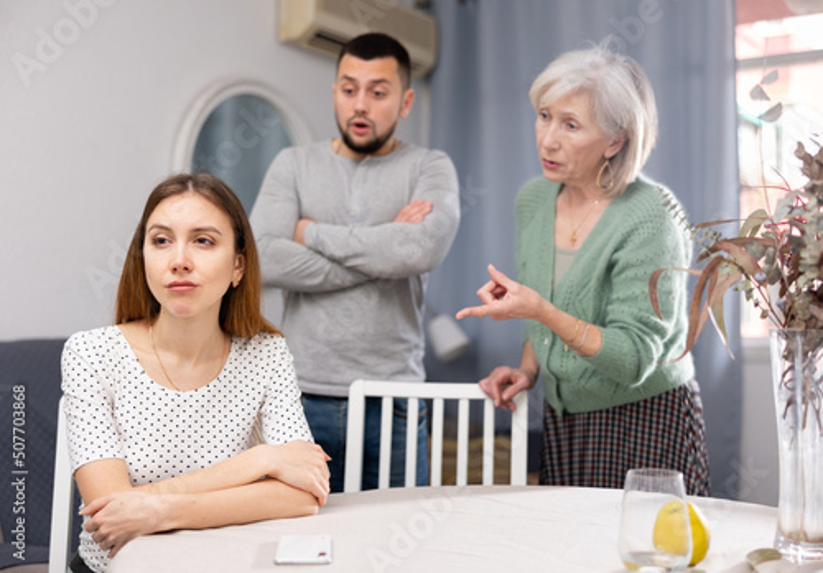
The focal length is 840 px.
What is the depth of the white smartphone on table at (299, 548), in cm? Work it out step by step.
Edge pixels: (275, 550), (332, 550)
Actual size ≈ 7.0 cm
Apparent size = 332 − 275 = 57 px
Depth = focal length × actual size / apparent size = 840 × 7.0 / 57 = 103.2 cm
